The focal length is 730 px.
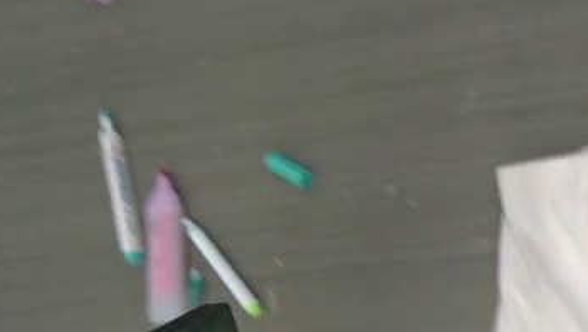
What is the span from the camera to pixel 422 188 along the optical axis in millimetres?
454

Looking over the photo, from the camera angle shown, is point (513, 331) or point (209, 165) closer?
point (513, 331)

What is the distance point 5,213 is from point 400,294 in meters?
0.295

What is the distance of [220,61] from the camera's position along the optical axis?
529 millimetres

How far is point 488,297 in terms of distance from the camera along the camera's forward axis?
16.68 inches

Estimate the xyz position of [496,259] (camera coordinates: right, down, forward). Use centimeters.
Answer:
(12.3, 5.6, 42.6)

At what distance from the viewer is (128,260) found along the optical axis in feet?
1.690

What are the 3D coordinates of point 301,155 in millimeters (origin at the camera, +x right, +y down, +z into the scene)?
(7, -7, 490)

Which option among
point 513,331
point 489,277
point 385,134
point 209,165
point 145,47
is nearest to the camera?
point 513,331

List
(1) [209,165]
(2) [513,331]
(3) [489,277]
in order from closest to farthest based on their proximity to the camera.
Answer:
(2) [513,331], (3) [489,277], (1) [209,165]

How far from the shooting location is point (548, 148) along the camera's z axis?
0.429 meters

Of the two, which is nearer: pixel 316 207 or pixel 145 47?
pixel 316 207

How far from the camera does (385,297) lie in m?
0.448

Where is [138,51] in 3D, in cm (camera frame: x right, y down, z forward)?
(-10.4, -7.9, 55.6)

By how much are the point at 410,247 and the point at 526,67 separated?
13.5cm

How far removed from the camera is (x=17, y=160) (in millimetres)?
573

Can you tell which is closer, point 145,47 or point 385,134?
point 385,134

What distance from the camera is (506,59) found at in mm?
451

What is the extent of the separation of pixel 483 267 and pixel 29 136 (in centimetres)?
34.1

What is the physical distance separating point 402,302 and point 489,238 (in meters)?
0.067

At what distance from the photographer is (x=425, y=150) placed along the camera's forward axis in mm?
459

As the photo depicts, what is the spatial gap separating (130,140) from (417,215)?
212 mm

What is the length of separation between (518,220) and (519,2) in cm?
14.8
